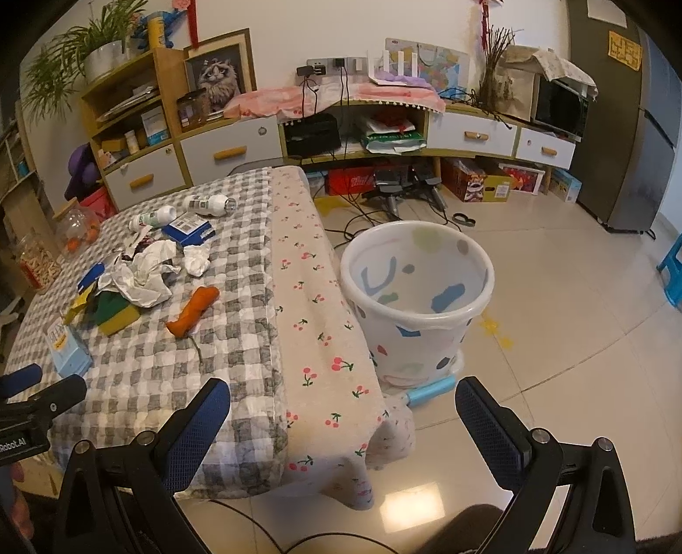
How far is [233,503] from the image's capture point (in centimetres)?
34.3

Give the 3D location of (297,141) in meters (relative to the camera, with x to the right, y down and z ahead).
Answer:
(-0.155, -0.493, 0.878)

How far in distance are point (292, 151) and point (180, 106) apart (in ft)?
1.604

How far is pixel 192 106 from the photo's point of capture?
2.500 ft

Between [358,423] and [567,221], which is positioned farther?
[567,221]

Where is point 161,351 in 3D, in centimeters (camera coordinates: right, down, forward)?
(-18.5, 7.1, 22.5)

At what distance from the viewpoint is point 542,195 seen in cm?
116.7

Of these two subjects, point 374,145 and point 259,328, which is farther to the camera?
point 374,145

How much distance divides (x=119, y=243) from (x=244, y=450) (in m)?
0.493

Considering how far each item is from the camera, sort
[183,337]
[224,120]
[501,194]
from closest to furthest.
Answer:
[183,337] < [224,120] < [501,194]

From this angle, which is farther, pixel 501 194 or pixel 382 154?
pixel 501 194

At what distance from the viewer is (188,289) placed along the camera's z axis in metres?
0.289

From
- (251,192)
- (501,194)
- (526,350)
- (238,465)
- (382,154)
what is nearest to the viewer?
(238,465)

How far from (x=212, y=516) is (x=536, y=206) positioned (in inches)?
65.51

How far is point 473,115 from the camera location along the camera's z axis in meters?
0.860

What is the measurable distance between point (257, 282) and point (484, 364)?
0.510m

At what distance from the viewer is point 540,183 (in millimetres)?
1122

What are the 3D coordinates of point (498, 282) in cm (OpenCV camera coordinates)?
(46.4, 0.6, 70.1)

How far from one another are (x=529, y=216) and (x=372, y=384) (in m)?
1.205

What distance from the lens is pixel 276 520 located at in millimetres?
322

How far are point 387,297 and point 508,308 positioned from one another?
16.42 inches

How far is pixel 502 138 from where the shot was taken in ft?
3.045

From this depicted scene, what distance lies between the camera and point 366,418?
18.0 cm
